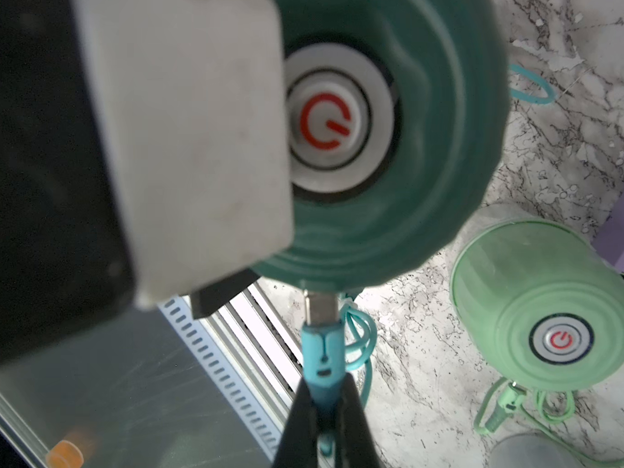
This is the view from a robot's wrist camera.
> distance camera the point at (435, 267)
I need it in centimetres. No need to be exact. Don't use digits.
twenty-eight centimetres
> What's the range from the camera to the point at (377, 437) in centimetres? No need to be exact. Don't use digits.
thirty-five centimetres
> Compare the depth of the point at (464, 364) and the point at (621, 342); which is closer to the camera?
the point at (621, 342)
> What's the 3D distance the point at (596, 190) to the point at (435, 267) in centimetres? No need to be exact. Don't use digits.
thirteen centimetres
> What's the additional depth of the point at (159, 424) compared with the point at (596, 190) in centimetres? No need to be exact. Don't use digits.
twenty-two centimetres
